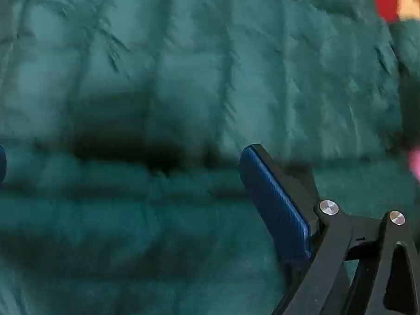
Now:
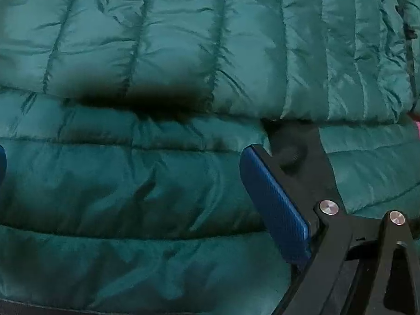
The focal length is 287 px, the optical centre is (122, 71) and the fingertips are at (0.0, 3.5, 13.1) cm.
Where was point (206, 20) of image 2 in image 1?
[214, 78]
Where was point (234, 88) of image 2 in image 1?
[238, 143]
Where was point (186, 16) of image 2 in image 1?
[195, 75]
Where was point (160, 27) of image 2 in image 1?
[170, 86]
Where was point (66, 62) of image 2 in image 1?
[80, 118]
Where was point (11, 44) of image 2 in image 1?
[25, 100]
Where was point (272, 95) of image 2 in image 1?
[273, 149]
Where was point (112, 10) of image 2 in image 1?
[124, 67]
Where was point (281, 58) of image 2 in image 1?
[281, 114]
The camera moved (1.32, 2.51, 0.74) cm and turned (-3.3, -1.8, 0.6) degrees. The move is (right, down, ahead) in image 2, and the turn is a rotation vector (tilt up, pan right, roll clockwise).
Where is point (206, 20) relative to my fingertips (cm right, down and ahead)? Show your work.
Match in image 1: (214, 78)
Lens distortion: too large to triangulate
Estimated depth ≈ 17.2 cm
Right of the camera ≈ 5.3 cm
Down from the camera ≈ -3.2 cm
Offset = (right, down, depth) - fingertips = (5.3, -3.2, 17.2) - (0.0, 3.5, 13.1) = (5.3, -6.7, 4.1) cm
Is that point where the fingertips would close? no
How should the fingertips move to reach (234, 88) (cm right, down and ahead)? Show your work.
Match in image 1: (238, 143)
Lens distortion: too large to triangulate
Estimated depth ≈ 16.2 cm
Right of the camera ≈ 6.7 cm
Down from the camera ≈ 1.0 cm
Offset = (right, down, depth) - fingertips = (6.7, 1.0, 16.2) - (0.0, 3.5, 13.1) = (6.7, -2.5, 3.1) cm
Is that point where the fingertips would close? no
